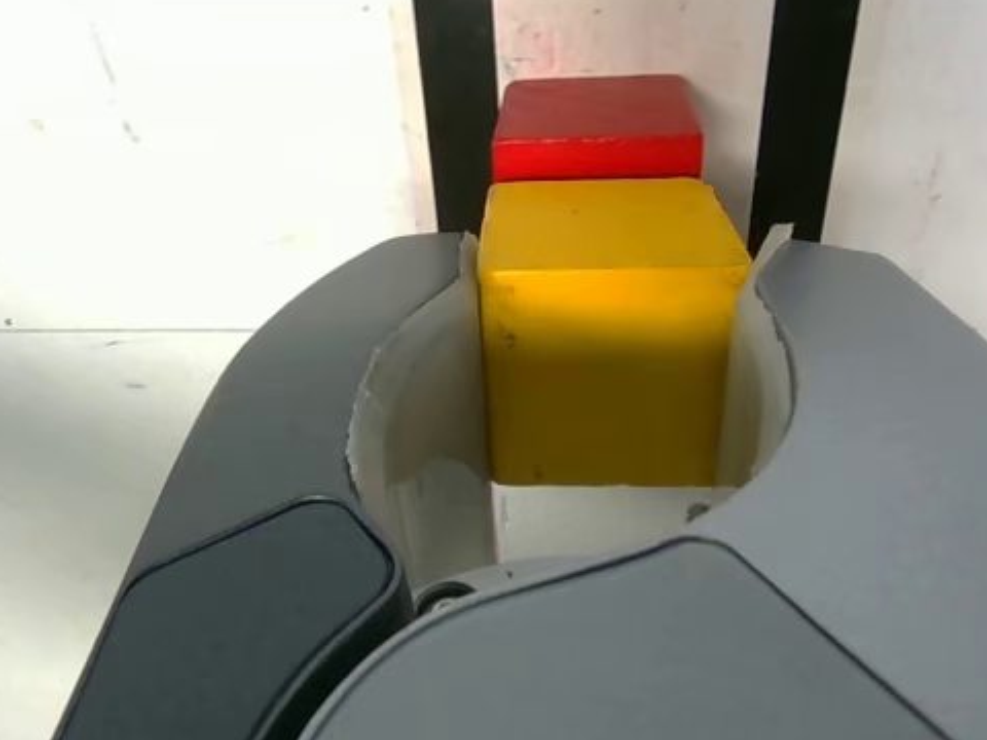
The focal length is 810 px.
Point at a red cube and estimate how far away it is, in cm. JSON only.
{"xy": [578, 126], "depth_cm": 15.1}
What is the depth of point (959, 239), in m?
0.198
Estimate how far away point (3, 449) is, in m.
0.273
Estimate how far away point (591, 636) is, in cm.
5.8
